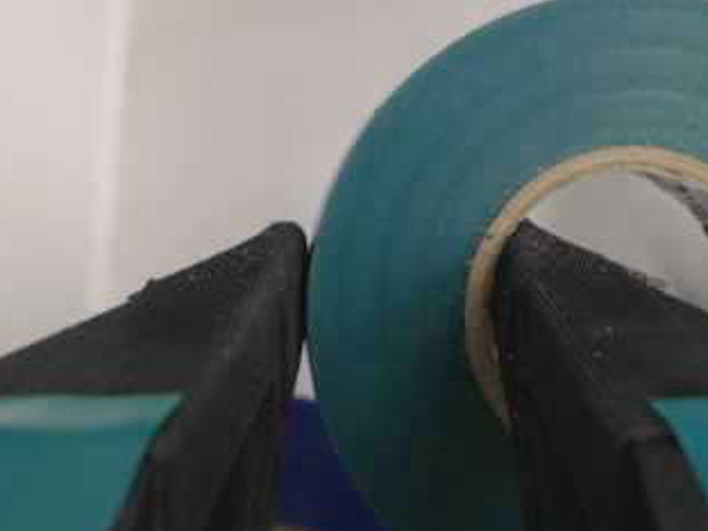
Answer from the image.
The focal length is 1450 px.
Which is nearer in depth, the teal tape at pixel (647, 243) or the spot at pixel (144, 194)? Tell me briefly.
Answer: The teal tape at pixel (647, 243).
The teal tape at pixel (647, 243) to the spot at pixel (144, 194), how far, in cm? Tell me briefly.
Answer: Roughly 8.7 cm.
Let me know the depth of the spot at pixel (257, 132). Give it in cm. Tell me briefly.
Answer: Estimated at 24.0 cm.
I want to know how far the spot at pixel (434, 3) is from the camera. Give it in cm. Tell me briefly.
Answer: It's 23.6 cm away.
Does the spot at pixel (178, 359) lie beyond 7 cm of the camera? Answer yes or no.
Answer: Yes.
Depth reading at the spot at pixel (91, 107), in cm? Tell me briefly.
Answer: Its depth is about 24.6 cm.
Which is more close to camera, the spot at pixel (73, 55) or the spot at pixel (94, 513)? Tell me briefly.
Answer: Going with the spot at pixel (94, 513).
